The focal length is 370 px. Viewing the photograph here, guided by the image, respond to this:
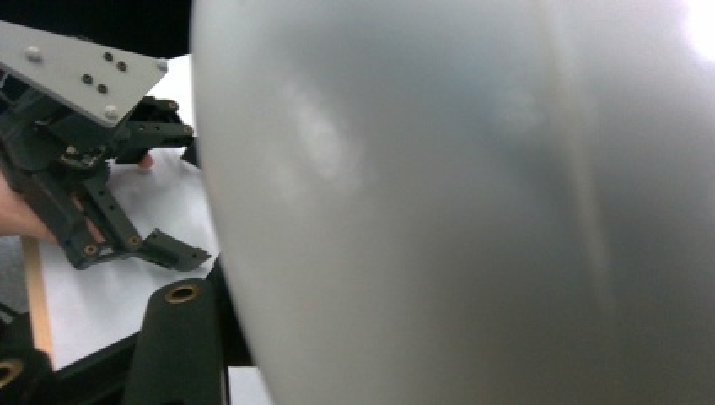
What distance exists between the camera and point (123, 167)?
0.31 metres

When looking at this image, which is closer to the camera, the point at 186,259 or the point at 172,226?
the point at 186,259

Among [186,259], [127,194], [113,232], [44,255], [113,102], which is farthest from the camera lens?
[127,194]

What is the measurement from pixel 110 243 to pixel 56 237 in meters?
0.03

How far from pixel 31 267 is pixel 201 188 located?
12.4 centimetres

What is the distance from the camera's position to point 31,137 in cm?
19.6

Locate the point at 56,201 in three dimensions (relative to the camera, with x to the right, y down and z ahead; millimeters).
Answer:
(-163, 0, 197)

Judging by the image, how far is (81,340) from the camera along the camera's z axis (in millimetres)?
224

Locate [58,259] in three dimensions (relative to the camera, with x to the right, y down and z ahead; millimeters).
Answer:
(-212, 41, 258)

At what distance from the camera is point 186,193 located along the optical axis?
298 millimetres

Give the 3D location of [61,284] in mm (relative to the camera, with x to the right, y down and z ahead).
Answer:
(-200, 56, 246)

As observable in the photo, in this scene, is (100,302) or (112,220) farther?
(100,302)

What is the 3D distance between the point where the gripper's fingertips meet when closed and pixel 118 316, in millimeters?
213

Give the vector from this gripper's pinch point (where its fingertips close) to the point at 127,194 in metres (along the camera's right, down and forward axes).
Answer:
(-0.195, -0.012, 0.183)

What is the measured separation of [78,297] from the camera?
0.24 meters

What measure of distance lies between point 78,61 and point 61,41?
1.1cm

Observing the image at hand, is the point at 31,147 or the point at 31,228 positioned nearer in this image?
the point at 31,147

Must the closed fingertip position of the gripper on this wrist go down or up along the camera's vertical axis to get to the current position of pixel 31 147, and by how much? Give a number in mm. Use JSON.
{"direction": "up", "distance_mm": 36}

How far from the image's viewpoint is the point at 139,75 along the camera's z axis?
20.5cm

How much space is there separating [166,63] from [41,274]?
6.77 inches

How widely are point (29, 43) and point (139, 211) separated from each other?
145 mm

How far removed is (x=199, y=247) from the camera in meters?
0.27

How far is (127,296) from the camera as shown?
24.2 centimetres

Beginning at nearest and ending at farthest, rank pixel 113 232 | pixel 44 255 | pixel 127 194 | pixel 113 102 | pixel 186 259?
1. pixel 113 102
2. pixel 113 232
3. pixel 186 259
4. pixel 44 255
5. pixel 127 194

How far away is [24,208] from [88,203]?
37 millimetres

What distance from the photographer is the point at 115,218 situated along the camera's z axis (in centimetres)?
21.6
